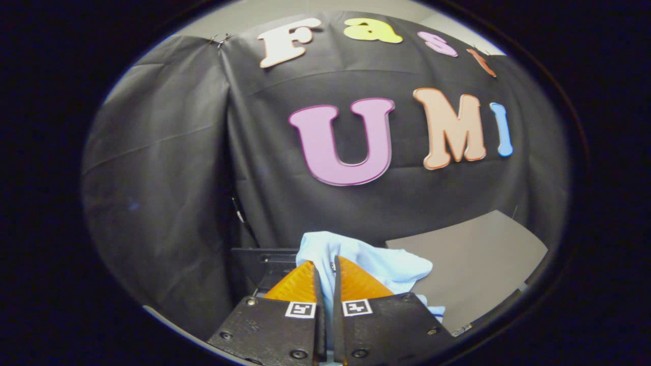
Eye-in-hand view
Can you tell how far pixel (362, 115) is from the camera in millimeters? about 424 millimeters
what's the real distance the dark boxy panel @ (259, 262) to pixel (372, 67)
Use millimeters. about 730 millimeters
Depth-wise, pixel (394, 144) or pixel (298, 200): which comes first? pixel (394, 144)
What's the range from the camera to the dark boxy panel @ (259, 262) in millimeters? about 376 millimeters
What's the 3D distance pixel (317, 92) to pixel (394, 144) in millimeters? about 294 millimeters
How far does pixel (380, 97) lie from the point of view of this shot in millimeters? about 398 millimeters
